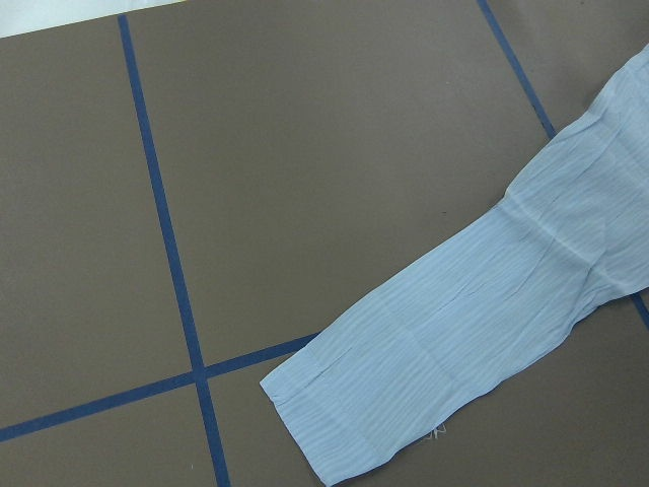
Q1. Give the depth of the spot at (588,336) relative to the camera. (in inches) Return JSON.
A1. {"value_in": 16.8}

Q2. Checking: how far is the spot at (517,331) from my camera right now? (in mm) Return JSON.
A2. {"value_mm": 424}

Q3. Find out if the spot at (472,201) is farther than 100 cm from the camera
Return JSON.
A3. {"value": false}

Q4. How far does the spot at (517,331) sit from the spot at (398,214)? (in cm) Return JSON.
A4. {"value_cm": 15.2}

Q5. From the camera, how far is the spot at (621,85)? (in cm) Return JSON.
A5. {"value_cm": 51.8}

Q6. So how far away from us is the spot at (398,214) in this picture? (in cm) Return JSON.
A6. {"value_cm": 45.6}

